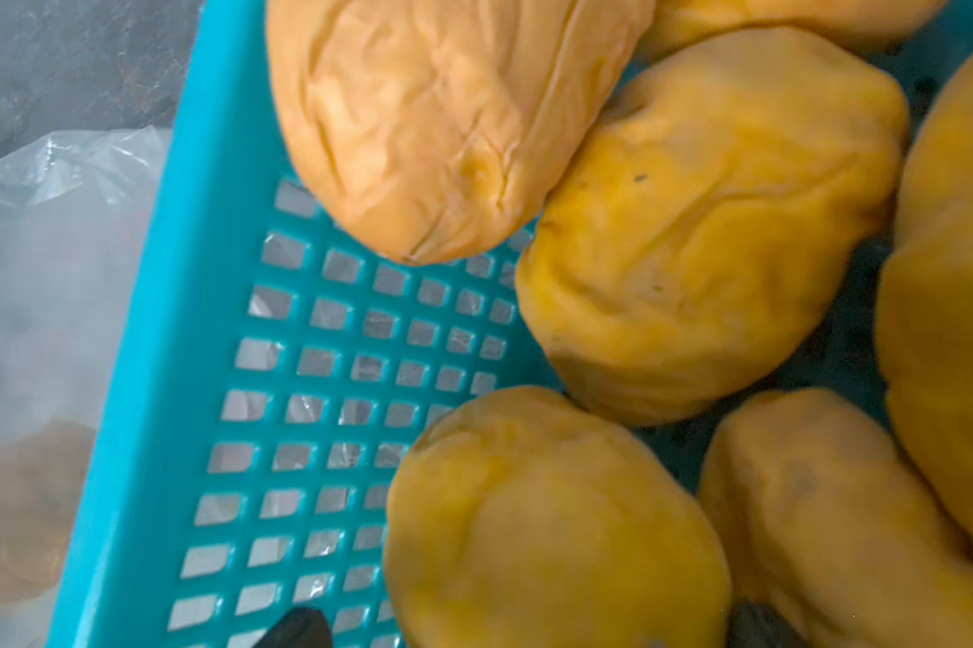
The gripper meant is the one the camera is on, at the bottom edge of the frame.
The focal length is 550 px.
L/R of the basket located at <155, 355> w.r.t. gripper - Left
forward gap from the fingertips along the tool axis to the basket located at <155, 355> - 1.1 in
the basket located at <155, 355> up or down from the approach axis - Up
